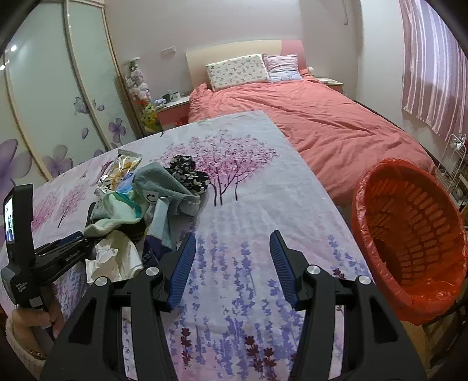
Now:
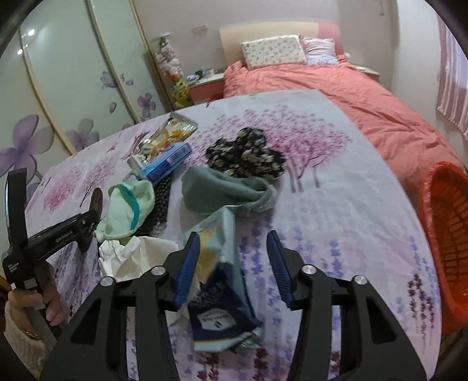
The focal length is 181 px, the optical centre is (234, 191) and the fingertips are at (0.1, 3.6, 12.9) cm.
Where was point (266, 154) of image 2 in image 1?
[191, 173]
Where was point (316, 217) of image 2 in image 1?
[231, 224]
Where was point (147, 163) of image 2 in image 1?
[110, 191]
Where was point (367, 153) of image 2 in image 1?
[292, 165]
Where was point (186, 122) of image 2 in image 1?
[132, 156]
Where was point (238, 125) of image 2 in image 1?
[182, 152]
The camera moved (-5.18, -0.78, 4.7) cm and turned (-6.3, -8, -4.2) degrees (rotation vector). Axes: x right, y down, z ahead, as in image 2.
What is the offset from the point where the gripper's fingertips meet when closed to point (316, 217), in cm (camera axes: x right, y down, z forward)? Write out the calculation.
Same point in image 1: (231, 224)
Lens distortion: too large to triangulate
Depth by eye ~ 15.1 cm
Right of the camera ~ 7.4 cm
Down from the camera ~ 2.3 cm
From the fingertips = (right, down, depth) - fingertips = (7.4, 2.3, 15.1) - (0.1, 3.6, 12.9) = (7.3, -1.3, 2.2) cm
Is that point where the fingertips would close? no
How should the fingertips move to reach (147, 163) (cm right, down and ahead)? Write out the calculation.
Same point in image 1: (110, 191)
Lens distortion: too large to triangulate
Depth by eye ~ 23.7 cm
Right of the camera ~ -12.5 cm
Down from the camera ~ -4.1 cm
From the fingertips = (right, down, depth) - fingertips = (-12.5, -4.1, 23.7) - (0.1, 3.6, 12.9) = (-12.6, -7.7, 10.8) cm
Is that point where the fingertips would close? no
